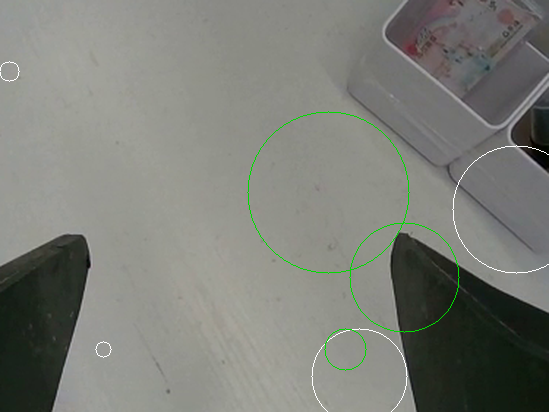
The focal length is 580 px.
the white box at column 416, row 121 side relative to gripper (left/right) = right
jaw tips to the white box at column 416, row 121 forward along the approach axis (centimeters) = 19.3
